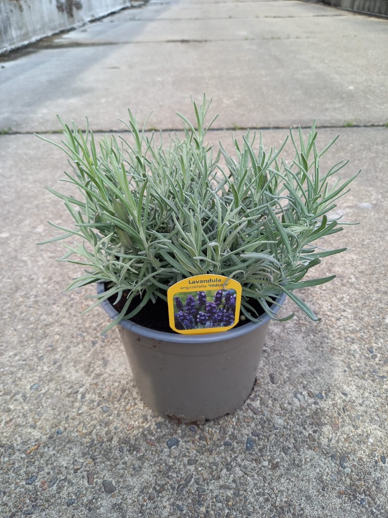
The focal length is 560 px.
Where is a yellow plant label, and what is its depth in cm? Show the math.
Position in the image: (203, 304)
Opposite edges: (168, 311), (240, 297)
Span in the image = √((240 - 168)² + (311 - 297)²) = 73 px
True span ≈ 7.2 cm
Depth = focal length × true span / span in the image = 560 × 7.2 / 73 = 55.2 cm
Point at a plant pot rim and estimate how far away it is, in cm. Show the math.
Position in the image: (182, 337)
Opposite edges: (104, 310), (267, 321)
Span in the image = √((267 - 104)² + (321 - 310)²) = 163 px
True span ≈ 16.7 cm
Depth = focal length × true span / span in the image = 560 × 16.7 / 163 = 57.4 cm
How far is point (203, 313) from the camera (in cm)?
55.2
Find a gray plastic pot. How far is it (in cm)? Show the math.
Position in the image: (193, 367)
Opposite edges: (130, 362), (255, 371)
Span in the image = √((255 - 130)² + (371 - 362)²) = 125 px
True span ≈ 14.1 cm
Depth = focal length × true span / span in the image = 560 × 14.1 / 125 = 63.2 cm
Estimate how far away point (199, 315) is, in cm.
55.4
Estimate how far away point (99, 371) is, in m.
0.742
